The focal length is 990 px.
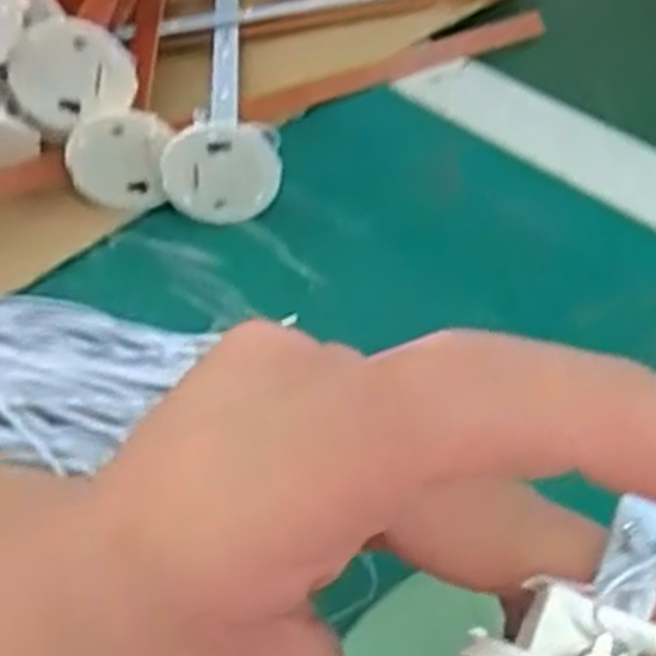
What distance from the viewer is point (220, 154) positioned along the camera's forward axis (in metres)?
0.341

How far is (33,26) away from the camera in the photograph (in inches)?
13.24

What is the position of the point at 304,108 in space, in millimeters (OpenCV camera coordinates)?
(-9, -89, 404)

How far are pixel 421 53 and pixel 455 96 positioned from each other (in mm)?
26

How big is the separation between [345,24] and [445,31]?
45 mm

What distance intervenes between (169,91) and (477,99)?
136 mm

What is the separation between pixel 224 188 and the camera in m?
0.352

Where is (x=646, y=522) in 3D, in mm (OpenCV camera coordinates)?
(49, 30, 147)

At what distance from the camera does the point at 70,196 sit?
1.207 feet

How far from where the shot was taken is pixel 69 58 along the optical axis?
1.112ft

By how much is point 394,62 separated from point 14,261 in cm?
17.2

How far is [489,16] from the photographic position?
17.70 inches

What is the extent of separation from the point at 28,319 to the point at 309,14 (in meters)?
0.200

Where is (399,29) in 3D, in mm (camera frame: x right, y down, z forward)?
(33, -133, 440)

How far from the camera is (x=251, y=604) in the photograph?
0.133 metres

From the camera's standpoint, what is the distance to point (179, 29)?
1.397ft
